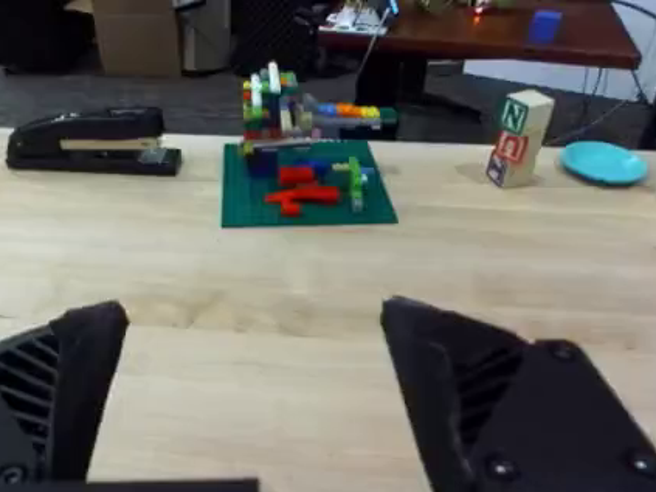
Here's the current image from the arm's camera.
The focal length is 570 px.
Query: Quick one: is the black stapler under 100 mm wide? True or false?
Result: True
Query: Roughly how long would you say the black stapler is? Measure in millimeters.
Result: ~159 mm
